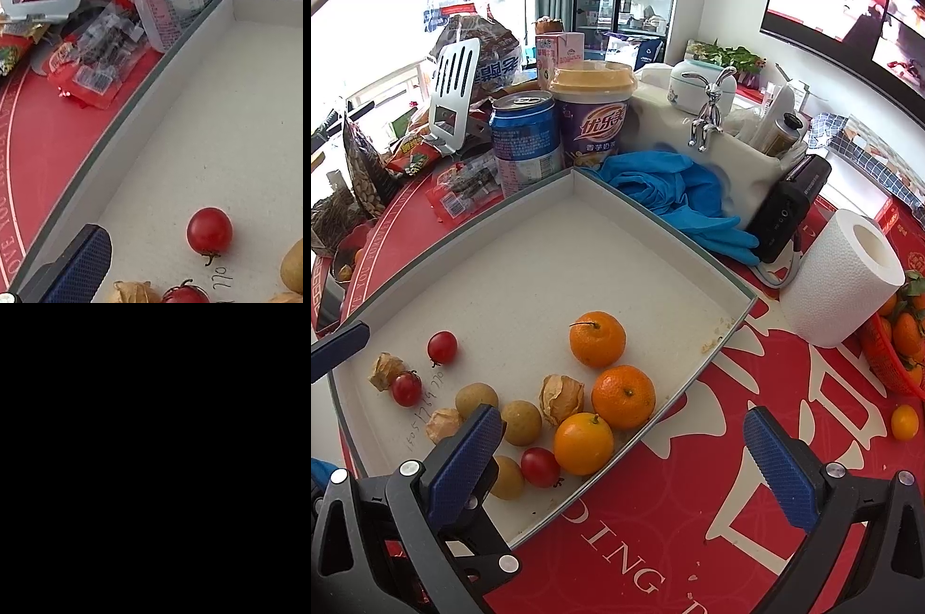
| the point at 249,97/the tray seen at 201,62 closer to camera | The point at 249,97 |
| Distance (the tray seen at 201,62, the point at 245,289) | 167mm |
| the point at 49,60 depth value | 311mm |
